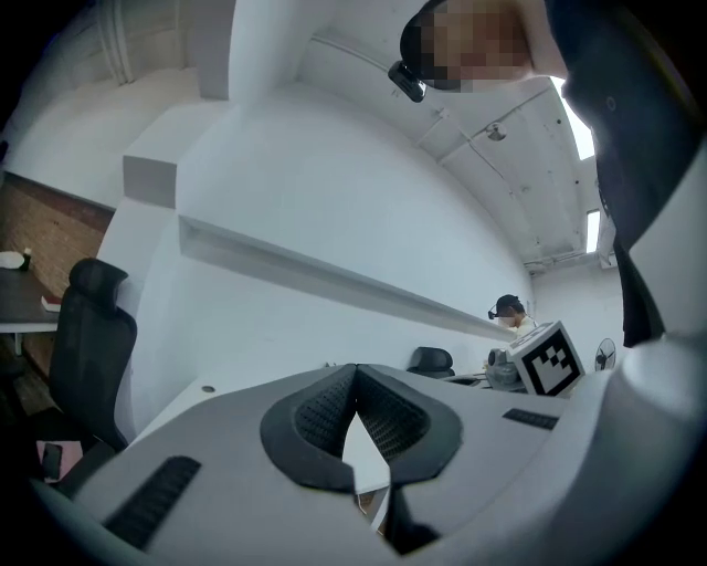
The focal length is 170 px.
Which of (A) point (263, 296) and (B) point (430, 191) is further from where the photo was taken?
(B) point (430, 191)

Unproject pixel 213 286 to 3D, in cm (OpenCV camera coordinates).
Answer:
(-67.8, 2.4, 66.4)

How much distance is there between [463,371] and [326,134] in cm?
237.0

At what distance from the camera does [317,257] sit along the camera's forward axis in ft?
2.511

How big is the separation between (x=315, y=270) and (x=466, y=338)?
63.10 inches

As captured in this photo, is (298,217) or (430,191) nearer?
(298,217)

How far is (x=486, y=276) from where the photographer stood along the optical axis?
157.7 cm

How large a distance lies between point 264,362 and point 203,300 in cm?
42.4

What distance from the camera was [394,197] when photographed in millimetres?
1073

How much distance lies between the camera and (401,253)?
1012 millimetres

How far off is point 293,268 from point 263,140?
76.9 cm

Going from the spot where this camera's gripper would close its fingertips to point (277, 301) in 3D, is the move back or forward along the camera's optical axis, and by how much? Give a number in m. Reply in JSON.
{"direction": "forward", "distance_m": 0.686}

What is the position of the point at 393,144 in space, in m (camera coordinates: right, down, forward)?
(0.346, -1.217, 1.206)

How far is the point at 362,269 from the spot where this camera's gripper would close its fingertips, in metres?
0.767

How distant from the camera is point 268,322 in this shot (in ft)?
2.505

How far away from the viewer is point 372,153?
3.484 ft

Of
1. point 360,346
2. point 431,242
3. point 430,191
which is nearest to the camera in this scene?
point 360,346

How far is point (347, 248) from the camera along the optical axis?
2.771 ft

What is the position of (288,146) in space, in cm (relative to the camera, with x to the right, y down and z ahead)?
(-38.2, -78.9, 77.5)

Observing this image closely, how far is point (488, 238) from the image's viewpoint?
180.0cm

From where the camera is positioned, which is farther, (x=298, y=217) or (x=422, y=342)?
(x=422, y=342)

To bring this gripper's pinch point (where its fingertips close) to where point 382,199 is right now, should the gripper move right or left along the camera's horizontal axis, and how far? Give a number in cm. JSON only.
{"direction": "right", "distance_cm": 17.6}

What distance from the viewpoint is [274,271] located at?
80.6 cm

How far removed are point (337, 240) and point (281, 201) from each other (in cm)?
33.8

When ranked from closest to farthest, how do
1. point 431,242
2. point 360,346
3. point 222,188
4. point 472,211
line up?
point 222,188 < point 360,346 < point 431,242 < point 472,211

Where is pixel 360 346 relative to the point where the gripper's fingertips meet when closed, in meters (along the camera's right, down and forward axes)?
(0.029, 0.335, 0.850)

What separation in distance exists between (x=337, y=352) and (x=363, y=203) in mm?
878
